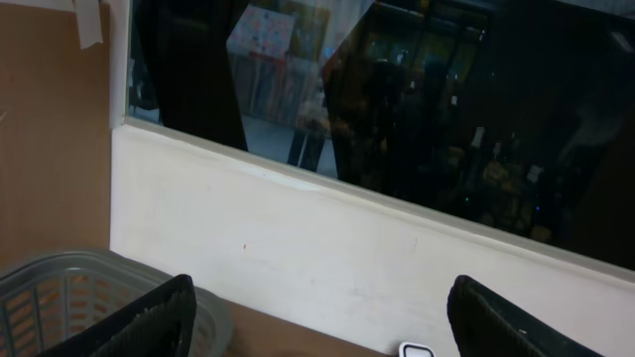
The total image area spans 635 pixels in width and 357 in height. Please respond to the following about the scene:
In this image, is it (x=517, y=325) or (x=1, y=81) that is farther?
(x=1, y=81)

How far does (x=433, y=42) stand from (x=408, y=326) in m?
0.615

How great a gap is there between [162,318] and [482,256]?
704 mm

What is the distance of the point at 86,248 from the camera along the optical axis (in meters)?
0.471

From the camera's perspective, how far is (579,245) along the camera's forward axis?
67.2 cm

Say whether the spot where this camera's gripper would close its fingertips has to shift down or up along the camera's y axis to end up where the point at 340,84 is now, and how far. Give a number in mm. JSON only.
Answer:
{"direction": "up", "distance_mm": 220}

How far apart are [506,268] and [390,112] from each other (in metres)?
0.401

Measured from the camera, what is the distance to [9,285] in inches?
15.86

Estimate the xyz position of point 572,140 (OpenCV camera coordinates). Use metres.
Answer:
(0.484, -0.074, 0.610)

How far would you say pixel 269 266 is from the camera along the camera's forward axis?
75.6cm

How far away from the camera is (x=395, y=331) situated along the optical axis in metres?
0.756

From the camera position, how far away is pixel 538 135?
61.6 centimetres

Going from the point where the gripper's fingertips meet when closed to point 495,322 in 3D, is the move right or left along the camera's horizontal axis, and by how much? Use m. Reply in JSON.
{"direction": "right", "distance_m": 0.040}

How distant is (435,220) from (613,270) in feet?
1.247

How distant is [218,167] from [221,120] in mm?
100

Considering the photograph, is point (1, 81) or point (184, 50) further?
point (184, 50)

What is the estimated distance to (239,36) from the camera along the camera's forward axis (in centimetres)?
63.2

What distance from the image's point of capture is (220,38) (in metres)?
0.637

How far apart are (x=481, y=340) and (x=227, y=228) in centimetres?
70.9

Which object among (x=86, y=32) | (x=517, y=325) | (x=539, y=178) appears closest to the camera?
(x=517, y=325)

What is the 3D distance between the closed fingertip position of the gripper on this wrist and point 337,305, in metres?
0.720

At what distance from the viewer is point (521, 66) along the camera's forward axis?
0.583 meters

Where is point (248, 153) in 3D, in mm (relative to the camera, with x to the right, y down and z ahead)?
(-156, -57, 706)

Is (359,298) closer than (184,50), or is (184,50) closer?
(184,50)

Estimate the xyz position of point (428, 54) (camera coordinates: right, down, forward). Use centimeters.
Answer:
(20.1, -23.3, 59.7)

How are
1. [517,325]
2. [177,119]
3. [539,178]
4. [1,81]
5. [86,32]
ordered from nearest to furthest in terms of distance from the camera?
[517,325], [1,81], [86,32], [539,178], [177,119]

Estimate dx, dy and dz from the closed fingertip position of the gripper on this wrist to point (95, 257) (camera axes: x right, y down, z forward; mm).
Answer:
(-324, 80, 368)
